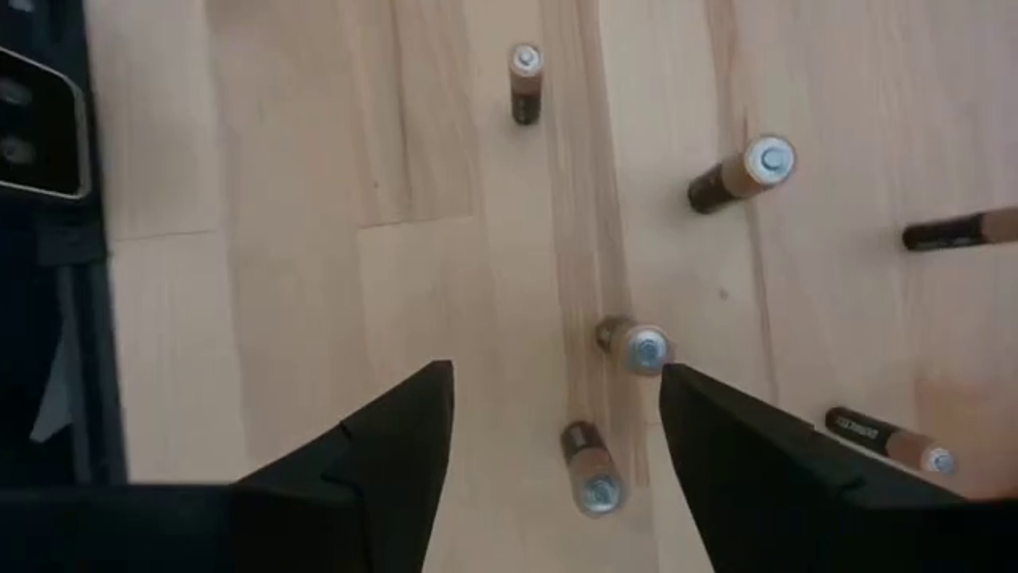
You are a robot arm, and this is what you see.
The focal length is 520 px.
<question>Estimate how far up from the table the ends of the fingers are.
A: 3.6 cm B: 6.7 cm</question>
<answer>B</answer>
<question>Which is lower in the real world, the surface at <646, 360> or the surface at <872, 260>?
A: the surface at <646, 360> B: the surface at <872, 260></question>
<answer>B</answer>
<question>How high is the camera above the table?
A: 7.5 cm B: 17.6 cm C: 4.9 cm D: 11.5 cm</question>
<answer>B</answer>
